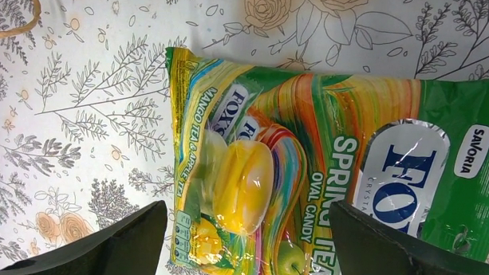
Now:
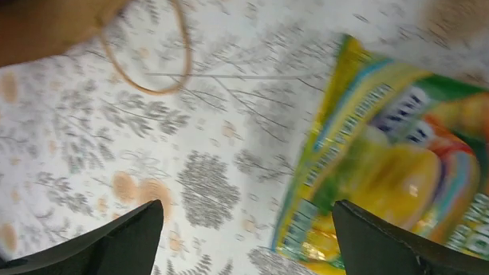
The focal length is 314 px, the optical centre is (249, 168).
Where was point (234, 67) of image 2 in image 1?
[104, 92]
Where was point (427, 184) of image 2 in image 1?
[266, 174]
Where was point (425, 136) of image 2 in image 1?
[253, 129]
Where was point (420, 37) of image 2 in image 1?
[244, 31]
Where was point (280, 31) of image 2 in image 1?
[129, 49]
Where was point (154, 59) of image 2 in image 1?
[35, 98]
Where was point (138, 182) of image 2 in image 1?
[58, 219]
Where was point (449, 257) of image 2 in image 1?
on the gripper
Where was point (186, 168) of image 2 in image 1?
[93, 197]
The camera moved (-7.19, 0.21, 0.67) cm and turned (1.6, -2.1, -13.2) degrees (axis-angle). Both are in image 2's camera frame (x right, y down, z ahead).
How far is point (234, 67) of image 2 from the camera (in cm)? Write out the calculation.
Match in image 1: (104, 92)
Lens distortion: small
Without the rotation = (104, 92) rotated by (-1.6, 2.1, 13.2) degrees = (138, 73)
Shift in x = 138 - 234 = -96 px
Pixels from centre = 138 - 249 = -111 px
Depth = (focal length × move right - pixels from centre × move ahead) / shift = (314 × (-7.19) - (-111) × 0.67) / (-96) = (-2257.66 - (-74.37)) / (-96) = -2183.29 / (-96) = 22.7 cm
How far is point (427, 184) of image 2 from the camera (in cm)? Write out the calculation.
Match in image 1: (266, 174)
Lens distortion: small
Without the rotation = (266, 174) rotated by (-1.6, 2.1, 13.2) degrees = (275, 188)
Shift in x = 275 - 427 = -152 px
Pixels from centre = 275 - 249 = 26 px
Depth = (focal length × move right - pixels from centre × move ahead) / shift = (314 × (-7.19) - 26 × 0.67) / (-152) = (-2257.66 - 17.42) / (-152) = -2275.08 / (-152) = 15.0 cm
